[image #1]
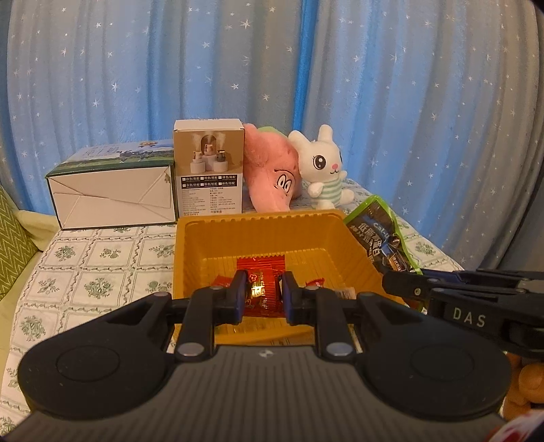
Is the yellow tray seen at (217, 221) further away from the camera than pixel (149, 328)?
Yes
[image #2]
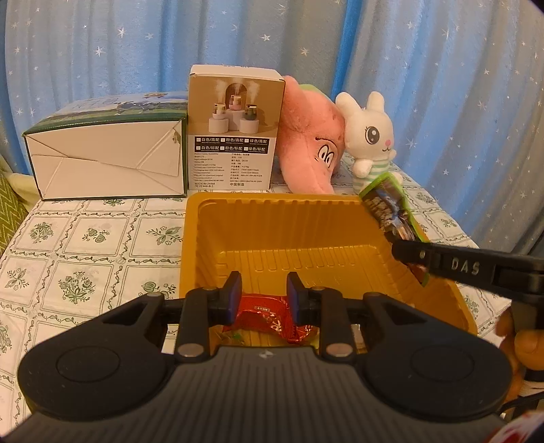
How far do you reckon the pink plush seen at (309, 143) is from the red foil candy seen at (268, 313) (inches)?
10.9 inches
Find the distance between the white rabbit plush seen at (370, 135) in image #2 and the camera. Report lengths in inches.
14.6 inches
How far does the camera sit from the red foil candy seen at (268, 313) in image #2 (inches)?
8.3 inches
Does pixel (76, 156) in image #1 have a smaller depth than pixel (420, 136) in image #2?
Yes
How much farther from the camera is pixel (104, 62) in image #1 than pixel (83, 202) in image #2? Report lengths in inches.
9.3 inches
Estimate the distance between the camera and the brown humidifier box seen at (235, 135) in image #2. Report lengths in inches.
13.9 inches
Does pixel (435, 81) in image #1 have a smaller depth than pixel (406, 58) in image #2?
No
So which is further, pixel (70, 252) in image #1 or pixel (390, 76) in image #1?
Pixel (390, 76) in image #1
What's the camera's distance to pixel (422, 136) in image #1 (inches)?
28.7 inches
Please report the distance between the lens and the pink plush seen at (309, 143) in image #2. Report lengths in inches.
15.4 inches
